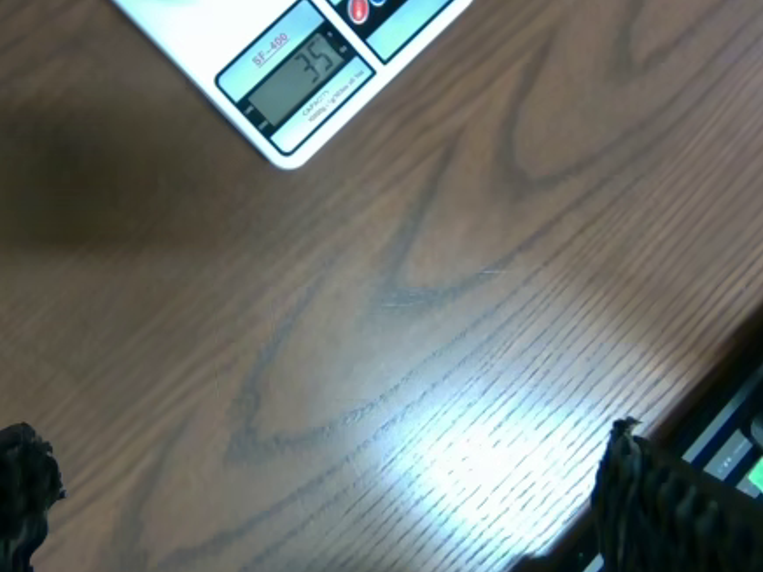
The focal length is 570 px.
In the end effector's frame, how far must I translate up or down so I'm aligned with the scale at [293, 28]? 5.3 centimetres up
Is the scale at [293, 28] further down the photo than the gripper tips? no
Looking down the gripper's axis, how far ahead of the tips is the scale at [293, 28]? about 25.0 centimetres
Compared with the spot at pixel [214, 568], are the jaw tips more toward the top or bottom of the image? top
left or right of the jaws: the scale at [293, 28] left
